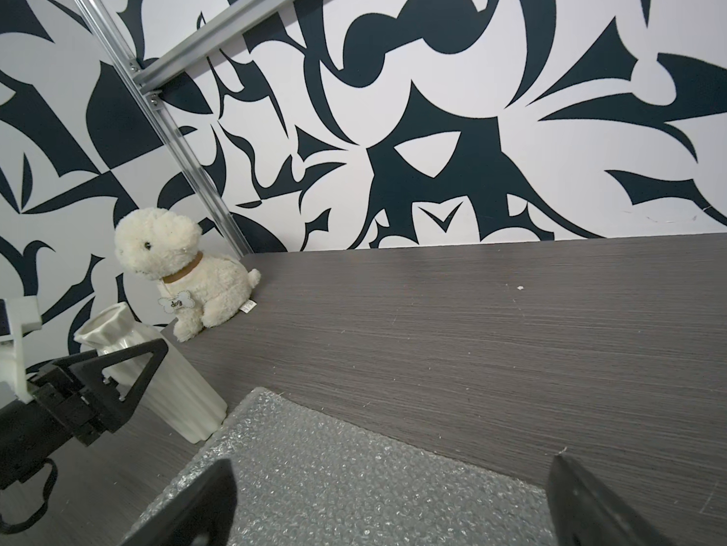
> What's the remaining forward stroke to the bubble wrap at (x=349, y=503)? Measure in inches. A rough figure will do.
5 in along the approach axis.
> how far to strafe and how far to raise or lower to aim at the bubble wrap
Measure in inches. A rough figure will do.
Just 2 in left and 8 in down.
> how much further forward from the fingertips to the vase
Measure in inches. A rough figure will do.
About 9 in along the axis.
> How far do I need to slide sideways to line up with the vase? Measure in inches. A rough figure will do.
Best guess: 10 in left.
